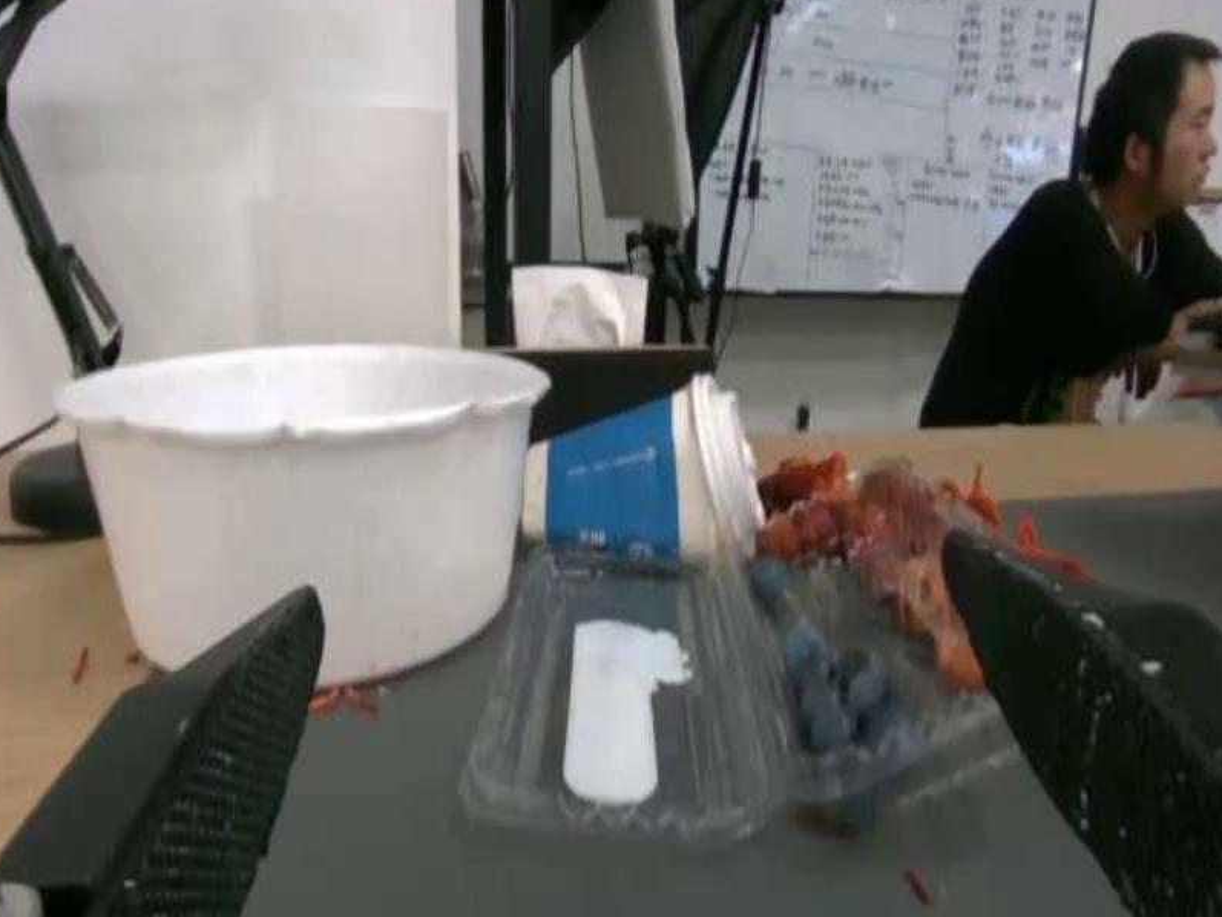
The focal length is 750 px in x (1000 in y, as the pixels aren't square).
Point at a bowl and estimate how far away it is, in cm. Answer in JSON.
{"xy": [290, 480], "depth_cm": 28.0}
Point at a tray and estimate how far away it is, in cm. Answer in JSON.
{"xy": [626, 712], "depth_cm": 30.7}
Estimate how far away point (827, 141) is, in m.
2.576
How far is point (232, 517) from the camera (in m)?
0.284
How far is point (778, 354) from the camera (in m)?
2.917
